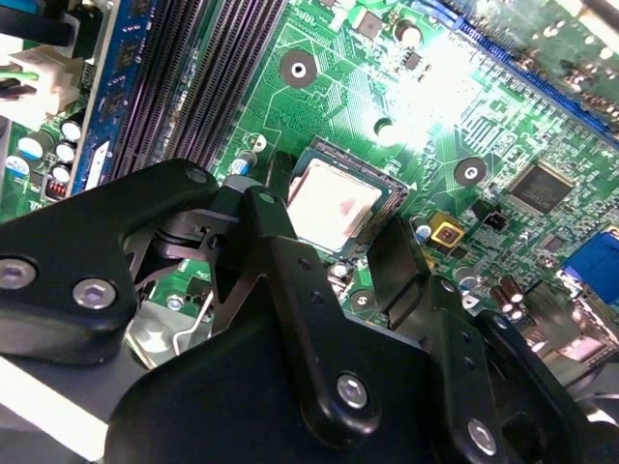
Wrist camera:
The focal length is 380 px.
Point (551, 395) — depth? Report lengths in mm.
The camera is 96 millimetres from point (551, 395).
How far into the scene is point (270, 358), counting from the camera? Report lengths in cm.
I'd say 6.9 centimetres.
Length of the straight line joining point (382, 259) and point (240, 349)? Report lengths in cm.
Around 9.2 centimetres, point to point.
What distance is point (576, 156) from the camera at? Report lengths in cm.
The depth is 14.3 centimetres.
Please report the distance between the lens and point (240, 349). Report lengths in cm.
Close to 6.8 centimetres.
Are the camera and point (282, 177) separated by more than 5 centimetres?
yes
